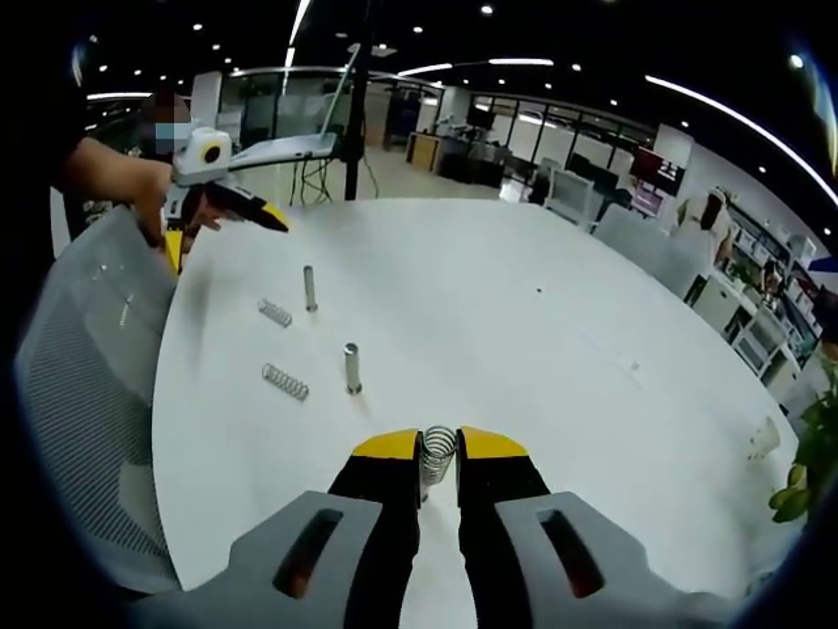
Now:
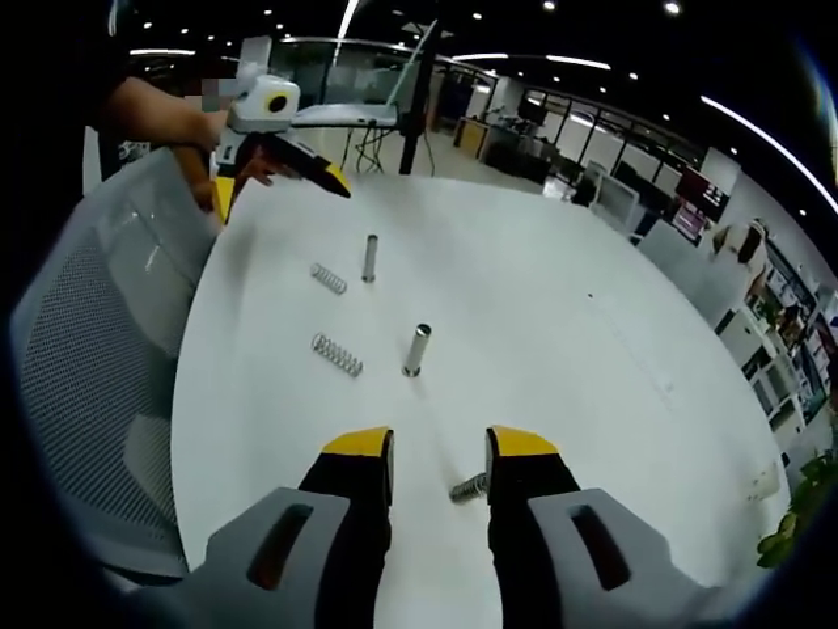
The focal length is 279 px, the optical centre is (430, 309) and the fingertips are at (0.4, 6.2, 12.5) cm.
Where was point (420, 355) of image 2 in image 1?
[357, 373]
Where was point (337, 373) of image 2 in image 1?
[286, 399]
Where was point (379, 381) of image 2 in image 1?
[324, 403]
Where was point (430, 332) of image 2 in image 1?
[357, 350]
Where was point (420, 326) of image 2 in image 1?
[348, 346]
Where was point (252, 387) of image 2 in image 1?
[216, 420]
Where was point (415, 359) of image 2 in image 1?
[354, 377]
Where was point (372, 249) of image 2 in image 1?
[310, 279]
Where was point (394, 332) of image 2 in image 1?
[337, 354]
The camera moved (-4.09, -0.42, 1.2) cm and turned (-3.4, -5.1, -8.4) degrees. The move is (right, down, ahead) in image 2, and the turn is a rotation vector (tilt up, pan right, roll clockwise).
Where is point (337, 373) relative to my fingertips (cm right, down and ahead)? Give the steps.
Same point in image 1: (286, 399)
Lens distortion: too large to triangulate
Depth ~ 22.6 cm
Right of the camera ~ -8.0 cm
Down from the camera ~ 5.5 cm
Offset = (right, down, depth) - fingertips = (-8.0, 5.5, 22.6) - (0.4, 6.2, 12.5) = (-8.4, -0.7, 10.1) cm
Is that point where the fingertips would close? no
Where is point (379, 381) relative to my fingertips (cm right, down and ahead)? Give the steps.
Same point in image 1: (324, 403)
Lens distortion: too large to triangulate
Depth ~ 23.1 cm
Right of the camera ~ -4.4 cm
Down from the camera ~ 6.2 cm
Offset = (right, down, depth) - fingertips = (-4.4, 6.2, 23.1) - (0.4, 6.2, 12.5) = (-4.8, 0.0, 10.6) cm
Is that point where the fingertips would close? no
